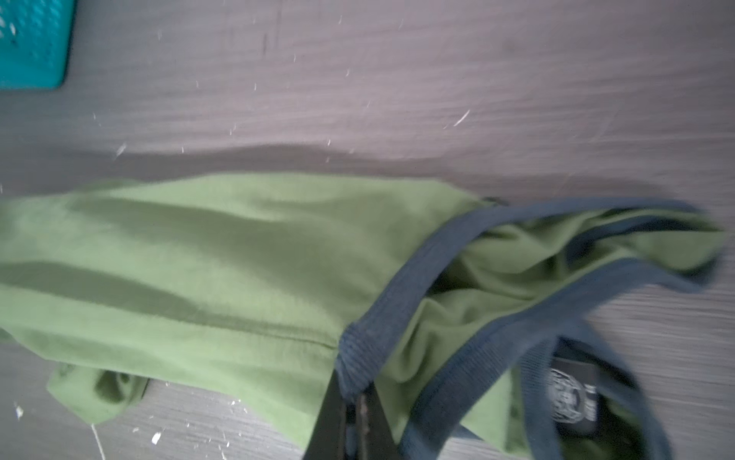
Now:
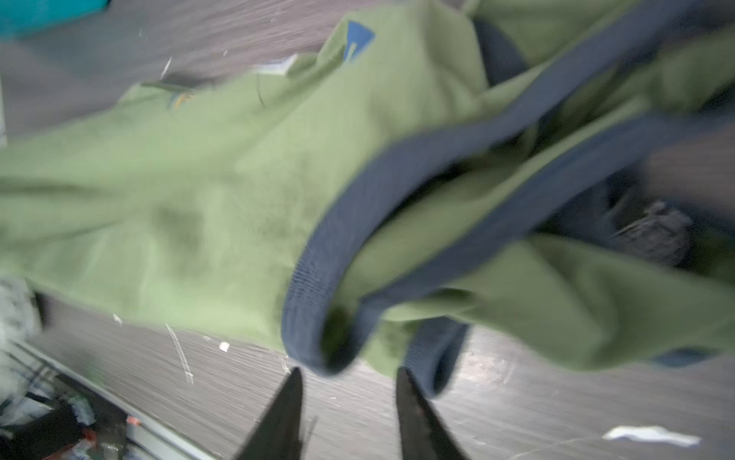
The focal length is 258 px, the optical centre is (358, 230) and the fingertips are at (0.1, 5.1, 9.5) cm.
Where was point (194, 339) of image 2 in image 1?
[120, 432]
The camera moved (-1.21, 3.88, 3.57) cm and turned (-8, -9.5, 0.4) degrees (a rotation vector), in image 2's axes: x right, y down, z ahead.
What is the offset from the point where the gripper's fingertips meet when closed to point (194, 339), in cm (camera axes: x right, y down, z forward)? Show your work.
Same point in image 1: (120, 432)
Lens distortion: small, but non-square pixels can throw off triangulation
Depth by eye: about 27.6 cm
Right of the camera: about -17.6 cm
Down from the camera: about 10.8 cm
Offset = (right, down, depth) - fingertips = (-17.6, 10.8, 27.6) - (0.1, 5.1, 9.5) = (-17.7, 5.7, 18.1) cm
Between the fingers? no
